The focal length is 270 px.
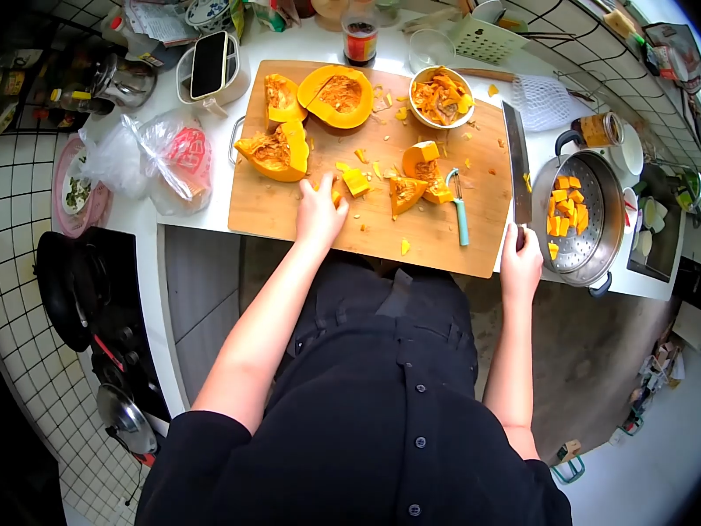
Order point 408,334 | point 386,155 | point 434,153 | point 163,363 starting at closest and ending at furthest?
point 408,334
point 434,153
point 386,155
point 163,363

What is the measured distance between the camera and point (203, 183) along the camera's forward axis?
0.46 metres

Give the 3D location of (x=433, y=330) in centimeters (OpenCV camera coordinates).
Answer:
(11.5, 9.4, 35.4)

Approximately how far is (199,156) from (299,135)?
0.20 m

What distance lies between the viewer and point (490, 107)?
42.7 cm

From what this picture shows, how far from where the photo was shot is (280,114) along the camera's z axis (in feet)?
1.26

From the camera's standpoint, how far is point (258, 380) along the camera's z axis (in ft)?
0.98

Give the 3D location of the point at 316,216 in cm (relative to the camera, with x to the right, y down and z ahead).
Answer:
(-5.2, -7.0, 40.7)

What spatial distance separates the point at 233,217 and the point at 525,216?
0.54 metres

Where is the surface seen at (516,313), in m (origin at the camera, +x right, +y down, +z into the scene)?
(0.234, 0.072, 0.326)

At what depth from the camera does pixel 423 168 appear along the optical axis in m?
0.42

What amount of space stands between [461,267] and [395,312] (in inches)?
9.25

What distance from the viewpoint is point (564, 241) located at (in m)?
0.52

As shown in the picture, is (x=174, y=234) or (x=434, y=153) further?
(x=174, y=234)

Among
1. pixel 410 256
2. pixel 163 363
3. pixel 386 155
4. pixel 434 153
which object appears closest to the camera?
pixel 434 153

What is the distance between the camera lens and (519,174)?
355 millimetres

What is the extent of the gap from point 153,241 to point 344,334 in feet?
1.71

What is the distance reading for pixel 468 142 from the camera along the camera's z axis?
451 millimetres

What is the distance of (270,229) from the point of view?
50.7 cm

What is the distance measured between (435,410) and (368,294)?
222mm

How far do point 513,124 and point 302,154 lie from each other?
0.35 metres

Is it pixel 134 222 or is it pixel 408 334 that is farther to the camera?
pixel 134 222

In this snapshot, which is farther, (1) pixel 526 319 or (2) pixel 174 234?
(2) pixel 174 234
